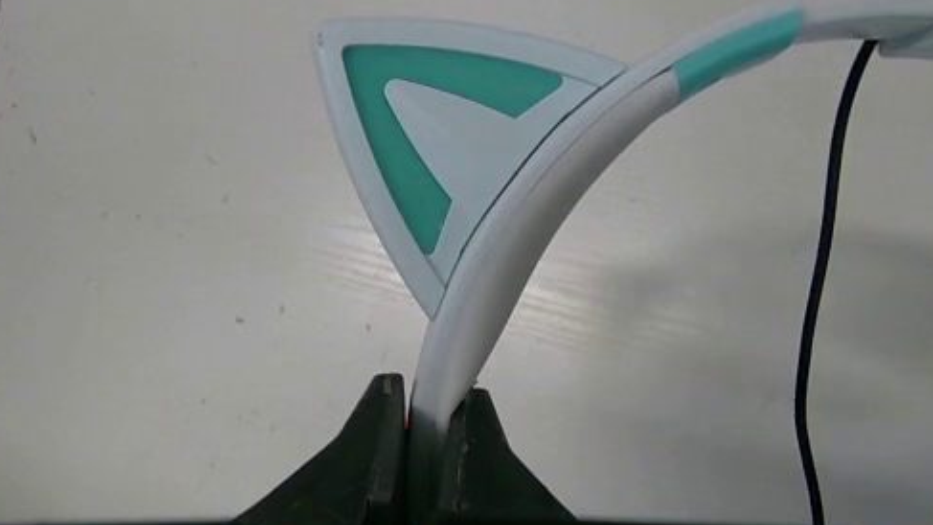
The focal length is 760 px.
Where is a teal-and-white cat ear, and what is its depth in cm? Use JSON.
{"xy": [441, 106], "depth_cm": 12.8}
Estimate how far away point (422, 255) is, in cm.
12.9
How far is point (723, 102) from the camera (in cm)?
35.5
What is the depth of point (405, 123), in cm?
12.8
